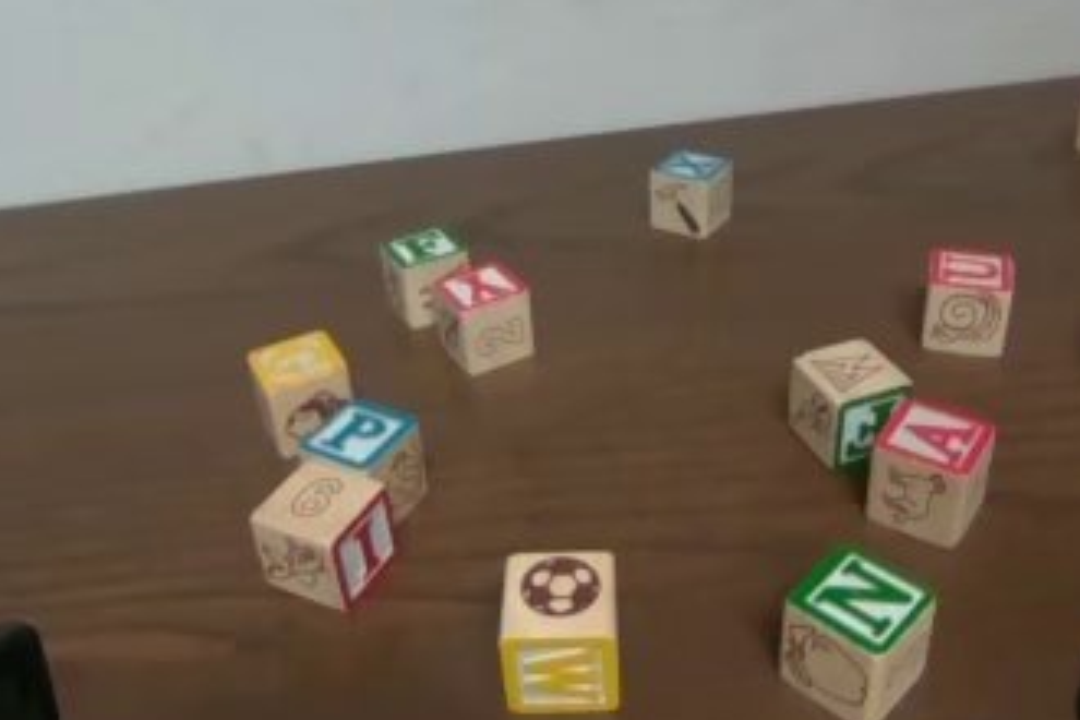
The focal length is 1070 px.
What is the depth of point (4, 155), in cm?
57.7
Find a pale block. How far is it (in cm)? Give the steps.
Location: (561, 639)
Opposite edges: (555, 556), (561, 712)
Size in the image = √((561 - 555)² + (712 - 556)²) = 156 px
True size ≈ 4.1 cm
Distance from the camera = focal length · true size / size in the image = 1070 · 4.1 / 156 = 28.1 cm
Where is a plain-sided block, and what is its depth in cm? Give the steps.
Location: (967, 276)
Opposite edges: (963, 351), (974, 253)
Size in the image = √((974 - 963)² + (351 - 253)²) = 99 px
True size ≈ 3.8 cm
Distance from the camera = focal length · true size / size in the image = 1070 · 3.8 / 99 = 41.1 cm
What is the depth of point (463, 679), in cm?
29.7
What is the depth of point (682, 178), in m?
0.497
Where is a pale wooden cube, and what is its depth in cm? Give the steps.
Location: (859, 613)
Opposite edges: (814, 703), (894, 571)
Size in the image = √((894 - 814)² + (703 - 571)²) = 154 px
True size ≈ 4.1 cm
Distance from the camera = focal length · true size / size in the image = 1070 · 4.1 / 154 = 28.5 cm
